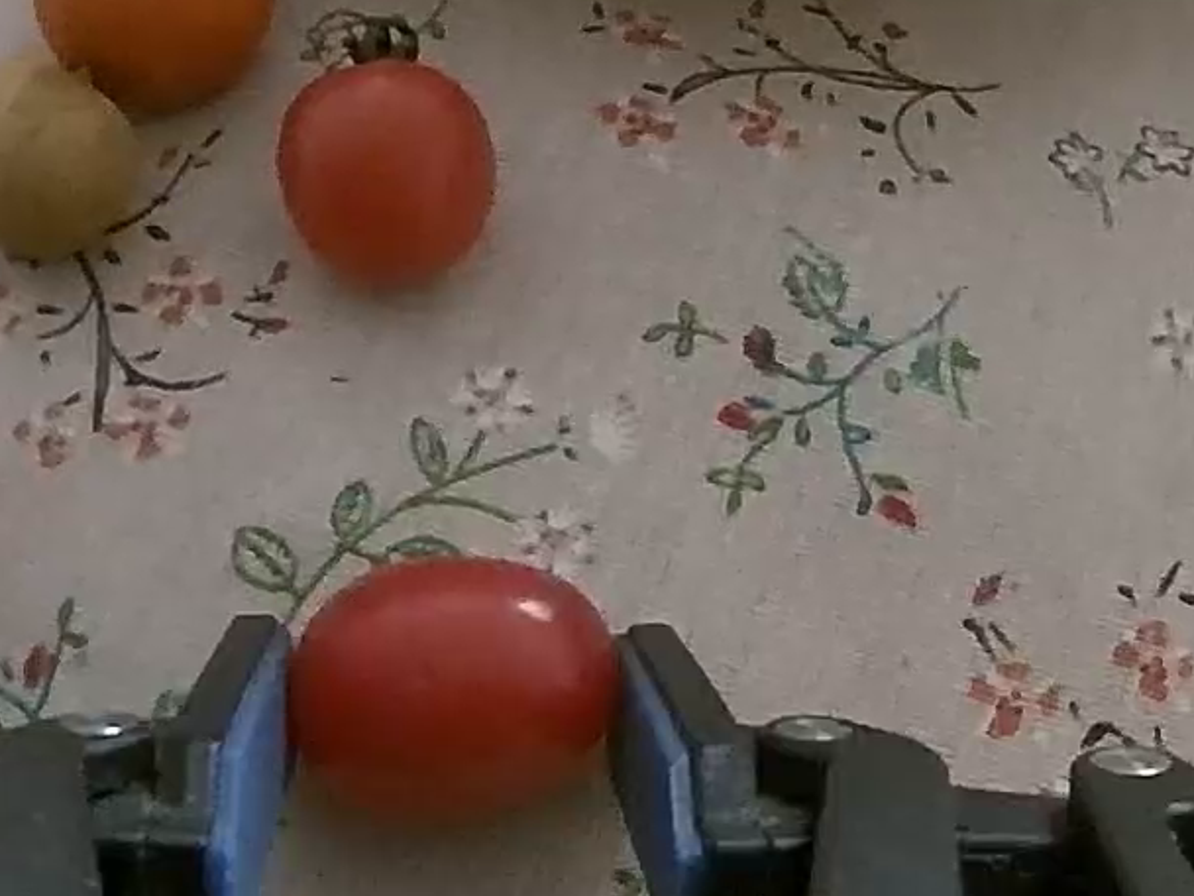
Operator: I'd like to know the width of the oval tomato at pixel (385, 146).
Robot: 30 mm.
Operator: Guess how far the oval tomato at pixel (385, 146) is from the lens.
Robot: 185 mm.
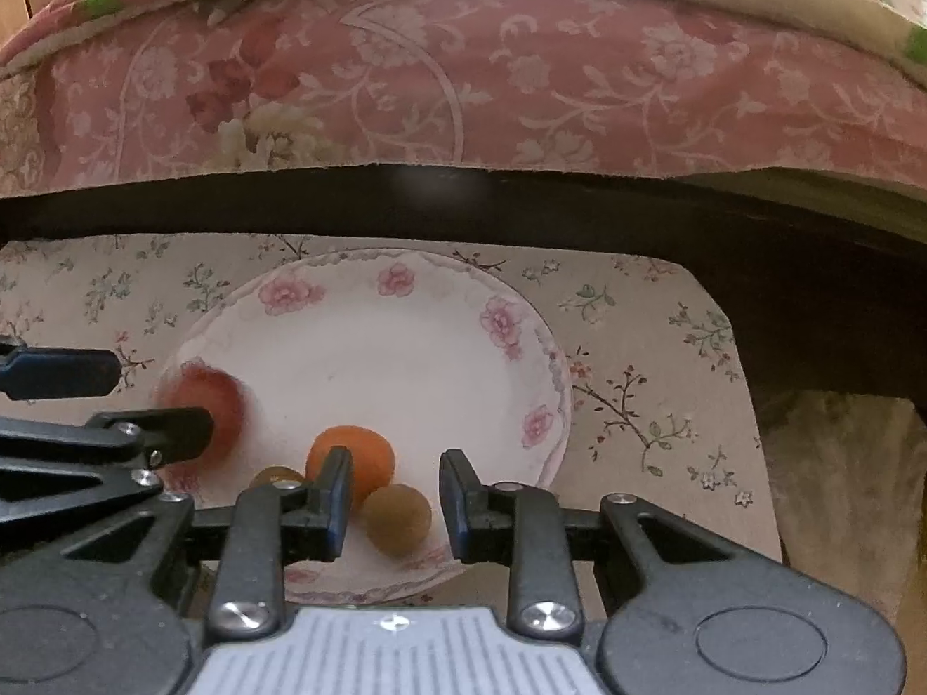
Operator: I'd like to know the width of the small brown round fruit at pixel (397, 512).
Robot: 23 mm.
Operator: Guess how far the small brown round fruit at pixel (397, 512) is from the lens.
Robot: 170 mm.
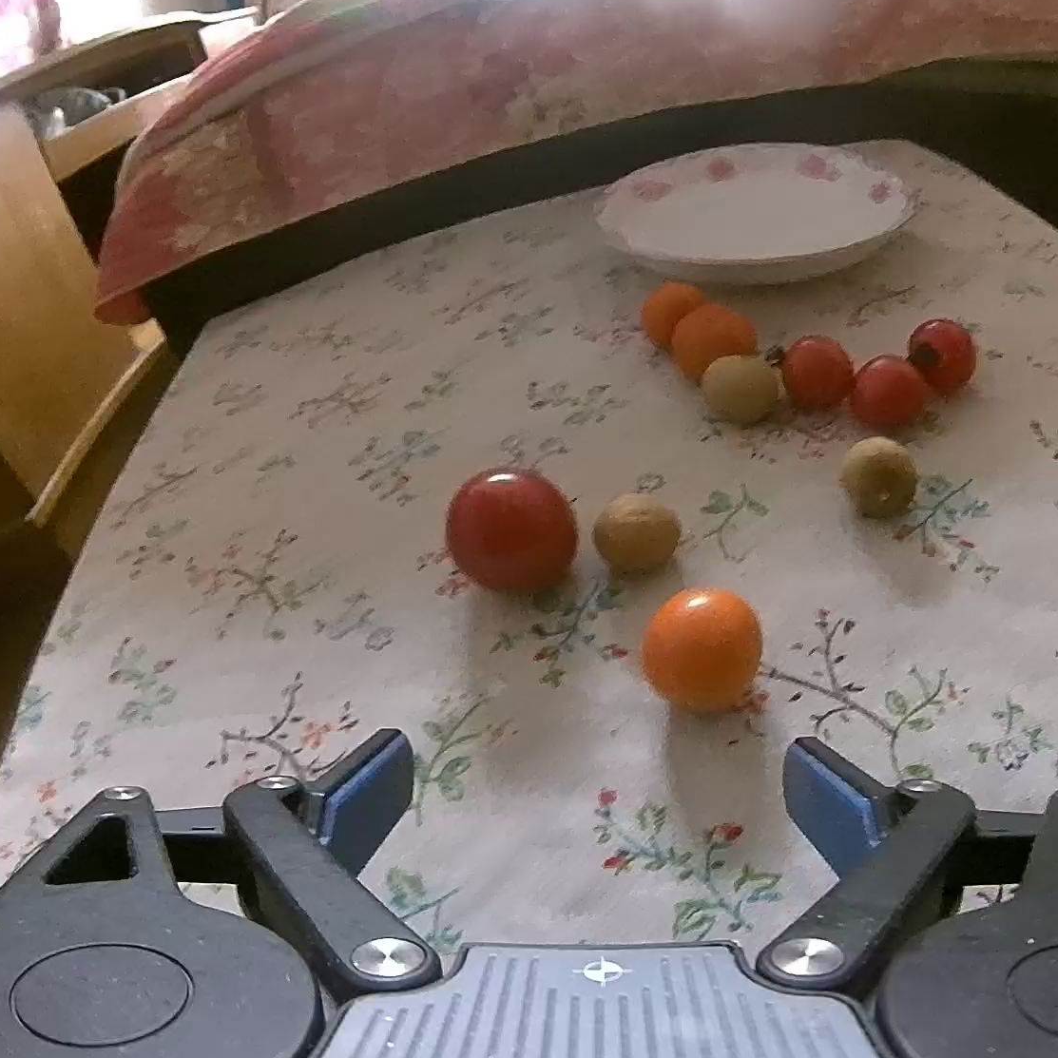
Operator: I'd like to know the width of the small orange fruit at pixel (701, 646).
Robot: 32 mm.
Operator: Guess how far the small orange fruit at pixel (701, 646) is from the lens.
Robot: 183 mm.
